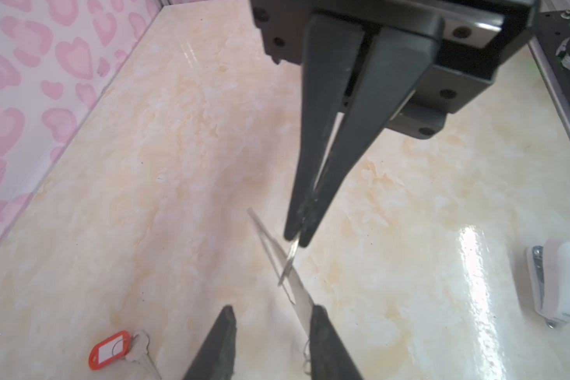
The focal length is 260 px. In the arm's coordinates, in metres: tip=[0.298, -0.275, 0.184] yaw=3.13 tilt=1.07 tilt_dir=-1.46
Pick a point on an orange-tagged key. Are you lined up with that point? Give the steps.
Orange-tagged key: at (113, 348)
Where the gripper would land if lowered straight down: (310, 342)
Offset right in the image ≈ -0.199 m
Offset up in the image ≈ 0.000 m
Image right, in the arm's axes = (cos(yaw), sin(yaw)) = (cos(3.13), sin(3.13)) = (-1.000, 0.012)
Image up, in the arm's axes = (-sin(yaw), cos(yaw)) = (-0.012, -1.000)
Move = offset right * image right + offset up * image up = -0.199 * (-1.000, 0.012) + 0.000 * (-0.012, -1.000) = (0.199, -0.002) m
Goal = tip + move = (0.298, -0.275) + (0.199, -0.002) = (0.497, -0.277) m
Distance to move = sqrt(0.199^2 + (-0.002)^2) = 0.199 m
Lined up (within 0.02 m)? 0.199 >= 0.02, so no
